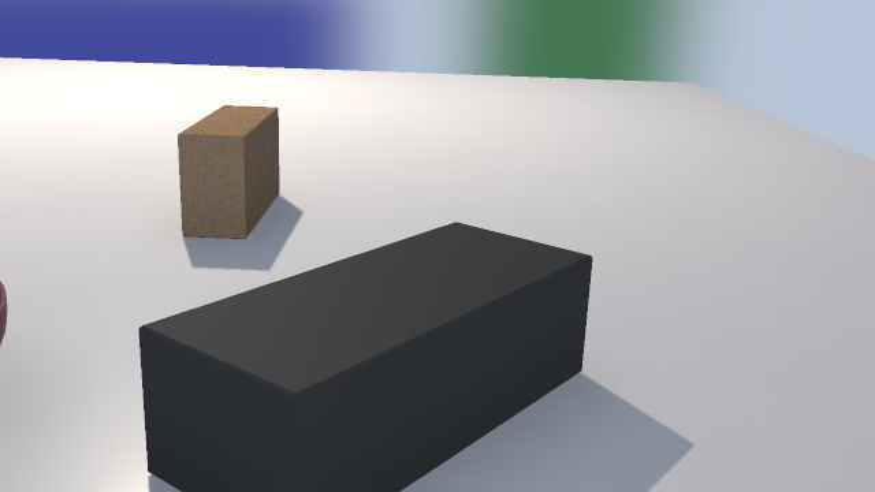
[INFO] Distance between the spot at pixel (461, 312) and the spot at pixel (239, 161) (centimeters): 24.9
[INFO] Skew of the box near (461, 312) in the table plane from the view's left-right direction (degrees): 52
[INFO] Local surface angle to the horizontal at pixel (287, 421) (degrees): 90
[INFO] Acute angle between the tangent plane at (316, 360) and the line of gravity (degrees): 90
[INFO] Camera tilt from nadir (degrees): 72
